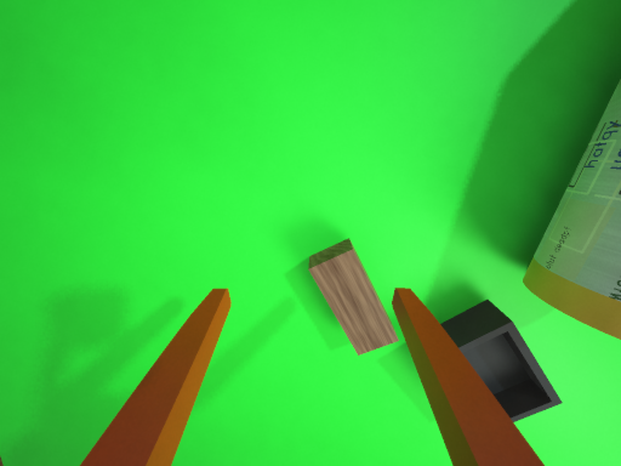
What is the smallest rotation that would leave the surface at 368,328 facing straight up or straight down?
0 deg
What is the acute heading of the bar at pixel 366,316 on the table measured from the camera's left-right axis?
62 deg
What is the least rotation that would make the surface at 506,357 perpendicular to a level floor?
89 deg
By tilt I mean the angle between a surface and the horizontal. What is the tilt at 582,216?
87 deg
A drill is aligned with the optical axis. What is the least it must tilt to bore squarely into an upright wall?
71 deg
